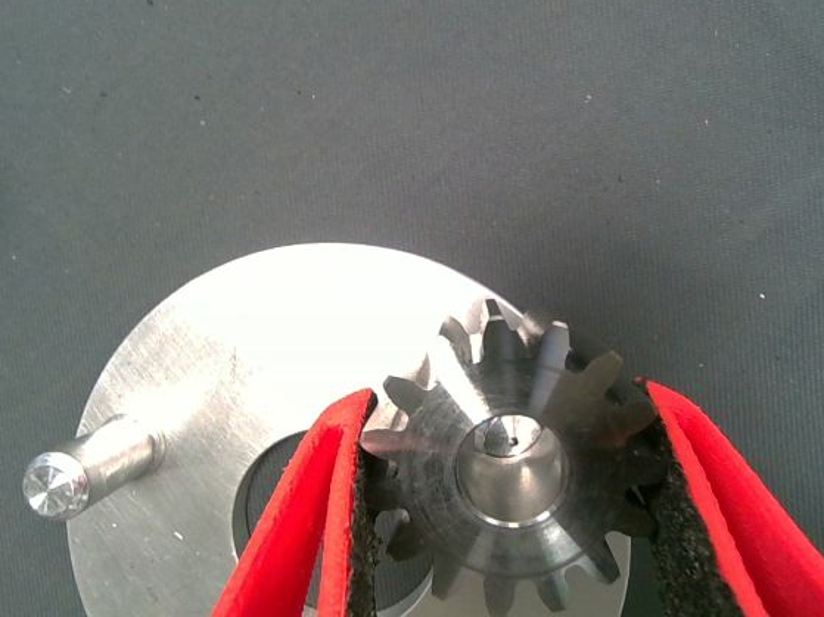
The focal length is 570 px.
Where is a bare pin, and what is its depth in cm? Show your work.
Position in the image: (86, 467)
Endpoints: (77, 439), (109, 494)
Size in the image = sqrt((109 - 77)^2 + (494 - 439)^2) = 64 px
Actual size: about 1.3 cm
Depth = focal length * actual size / size in the image = 570 * 1.3 / 64 = 11.6 cm
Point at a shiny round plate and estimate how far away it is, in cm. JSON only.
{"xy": [255, 337], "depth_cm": 13.0}
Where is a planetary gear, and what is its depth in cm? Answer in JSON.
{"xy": [510, 464], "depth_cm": 7.8}
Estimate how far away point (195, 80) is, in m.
0.135
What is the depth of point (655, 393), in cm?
8.5
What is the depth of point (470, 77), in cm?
12.9
